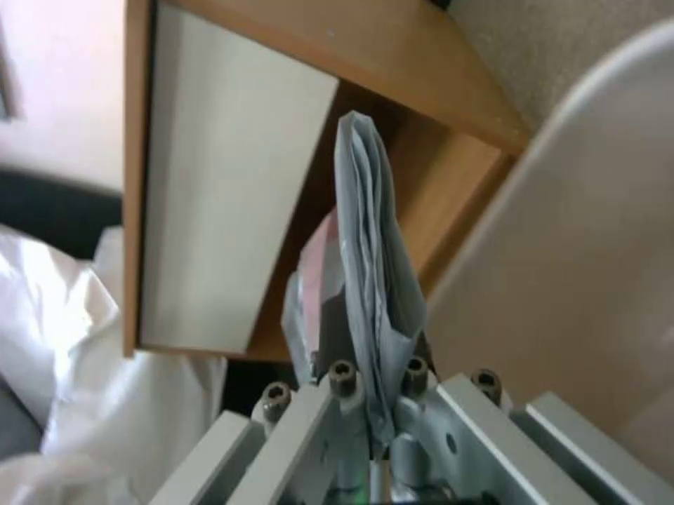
Operator: For this image, determine the depth of point (57, 330). (Unit: centimetres)
Robot: 55.1
Operator: Let me check the distance from point (638, 408) to point (57, 330). (Unit: centimetres)
Robot: 77.2
Operator: what depth is point (642, 386) at
(Unit: centimetres)
Robot: 30.2
Operator: Could you estimate how far point (493, 35) is from the camera in centimetres?
Robot: 50.5
Operator: Which lies at a shorter distance from the camera: point (436, 107) or point (248, 93)?
Robot: point (248, 93)
Operator: What is the distance between point (493, 35) and point (248, 93), measured point to point in centimetres?
Robot: 39.8
